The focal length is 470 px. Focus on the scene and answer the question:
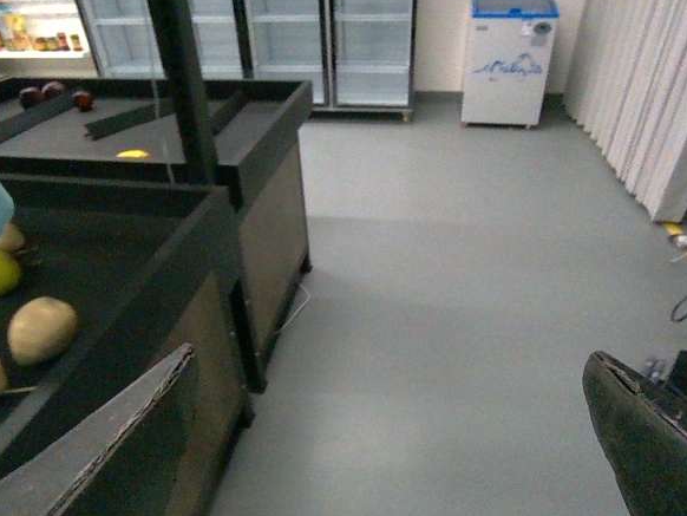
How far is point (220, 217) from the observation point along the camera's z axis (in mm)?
905

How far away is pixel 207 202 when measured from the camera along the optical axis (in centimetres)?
86.8

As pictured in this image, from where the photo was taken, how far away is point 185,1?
2.717ft

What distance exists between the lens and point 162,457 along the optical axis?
0.276 feet

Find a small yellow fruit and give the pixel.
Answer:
[131, 155]

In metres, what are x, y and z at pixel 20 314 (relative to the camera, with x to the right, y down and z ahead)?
(-0.460, 0.081, 0.672)

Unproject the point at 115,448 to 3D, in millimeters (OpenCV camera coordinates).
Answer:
(-34, 29, 71)

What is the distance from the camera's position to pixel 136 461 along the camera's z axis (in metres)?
0.08

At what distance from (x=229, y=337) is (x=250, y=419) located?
299 mm

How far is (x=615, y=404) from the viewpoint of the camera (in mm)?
88

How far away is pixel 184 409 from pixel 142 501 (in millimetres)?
18

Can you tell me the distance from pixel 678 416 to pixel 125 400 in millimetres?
92

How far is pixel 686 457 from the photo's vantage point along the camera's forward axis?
7.2 centimetres

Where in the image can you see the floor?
(471, 242)

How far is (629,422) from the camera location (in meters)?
0.08
